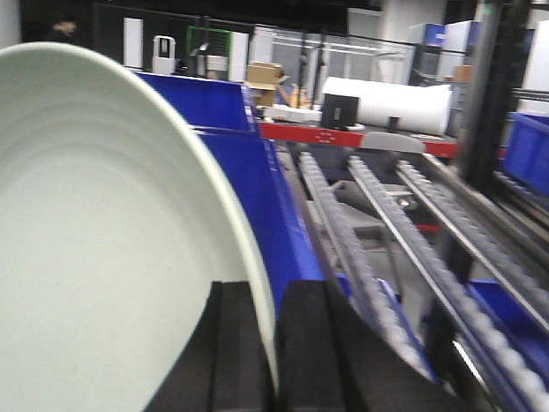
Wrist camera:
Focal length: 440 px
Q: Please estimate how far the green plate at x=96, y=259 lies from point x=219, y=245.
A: The segment joining the green plate at x=96, y=259 and point x=219, y=245 has a length of 2.5 inches.
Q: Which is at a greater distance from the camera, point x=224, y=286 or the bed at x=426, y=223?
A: I don't see a bed.
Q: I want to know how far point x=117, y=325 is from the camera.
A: Seen from the camera, point x=117, y=325 lies at a depth of 6.7 inches.
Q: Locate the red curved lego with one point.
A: I can't see the red curved lego here.
